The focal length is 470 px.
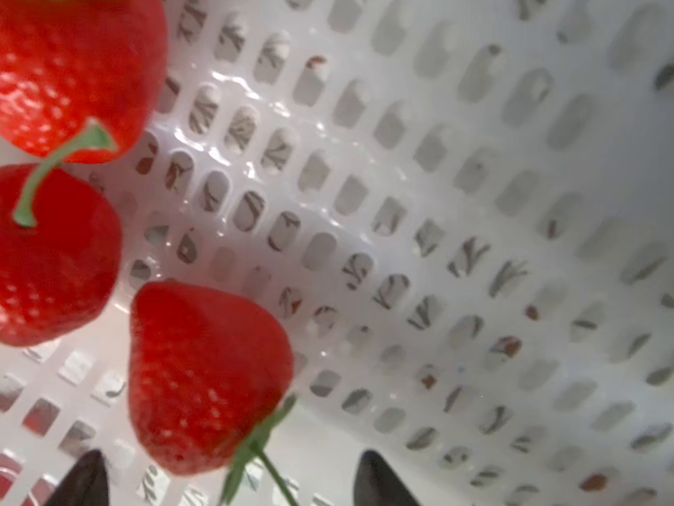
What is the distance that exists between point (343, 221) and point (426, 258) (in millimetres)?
21

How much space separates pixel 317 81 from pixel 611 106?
0.186ft

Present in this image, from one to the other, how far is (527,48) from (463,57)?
1.1 centimetres

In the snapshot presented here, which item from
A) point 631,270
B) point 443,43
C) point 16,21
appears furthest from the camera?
point 631,270

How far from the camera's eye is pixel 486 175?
0.110 metres

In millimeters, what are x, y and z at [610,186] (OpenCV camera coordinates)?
(54, -13, 109)

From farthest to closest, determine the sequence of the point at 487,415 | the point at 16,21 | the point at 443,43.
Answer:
the point at 487,415, the point at 443,43, the point at 16,21

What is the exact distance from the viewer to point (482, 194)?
11.2 centimetres

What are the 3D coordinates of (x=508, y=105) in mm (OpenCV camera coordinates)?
(33, -28, 103)

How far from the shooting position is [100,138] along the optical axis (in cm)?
8.0

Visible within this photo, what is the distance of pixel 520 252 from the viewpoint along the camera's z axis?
0.385 ft

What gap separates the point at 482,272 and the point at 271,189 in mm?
53

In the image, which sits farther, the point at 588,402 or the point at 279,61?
the point at 588,402

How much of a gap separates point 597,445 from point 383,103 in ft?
0.324

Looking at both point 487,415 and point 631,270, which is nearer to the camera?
point 631,270

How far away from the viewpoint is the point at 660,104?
0.102 metres

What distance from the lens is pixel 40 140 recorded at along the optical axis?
0.259ft

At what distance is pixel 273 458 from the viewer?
0.152 metres

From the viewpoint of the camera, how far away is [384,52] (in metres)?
0.098

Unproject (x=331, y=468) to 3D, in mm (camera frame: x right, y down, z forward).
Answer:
(-4, 60, 151)

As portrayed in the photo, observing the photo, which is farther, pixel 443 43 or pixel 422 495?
pixel 422 495

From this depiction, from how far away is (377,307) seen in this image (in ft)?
0.417
